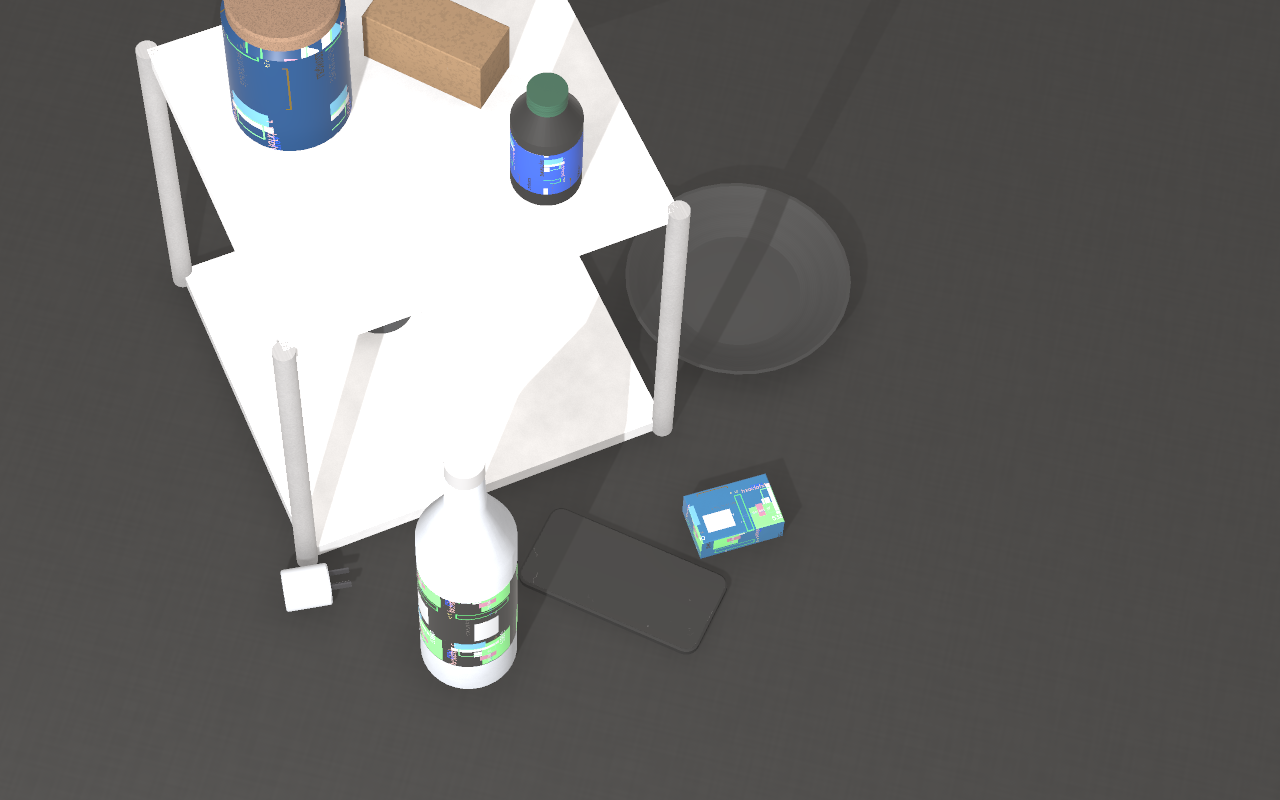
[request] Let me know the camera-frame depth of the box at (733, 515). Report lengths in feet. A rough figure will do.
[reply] The box at (733, 515) has a depth from the camera of 9 ft.
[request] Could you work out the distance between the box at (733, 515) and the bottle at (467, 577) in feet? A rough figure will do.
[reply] In the real scene, the box at (733, 515) and the bottle at (467, 577) are separated by 1 ft, point to point.
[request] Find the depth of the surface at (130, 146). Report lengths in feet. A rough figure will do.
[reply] The surface at (130, 146) lies at roughly 9 ft from the camera.
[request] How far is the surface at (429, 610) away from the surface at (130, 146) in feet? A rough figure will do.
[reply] The real-world distance between the surface at (429, 610) and the surface at (130, 146) is approximately 2 ft.
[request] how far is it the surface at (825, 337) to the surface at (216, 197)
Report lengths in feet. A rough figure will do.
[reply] The 3D distance between the surface at (825, 337) and the surface at (216, 197) comes to 2 ft.
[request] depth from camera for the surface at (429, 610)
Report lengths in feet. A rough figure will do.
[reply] The surface at (429, 610) is at a depth of 8 ft.
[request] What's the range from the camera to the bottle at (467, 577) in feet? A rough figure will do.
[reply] The camera is separated from the bottle at (467, 577) by 8 ft.
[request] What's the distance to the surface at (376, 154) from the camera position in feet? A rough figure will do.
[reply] From the look of it, the surface at (376, 154) is 8 ft from the camera.
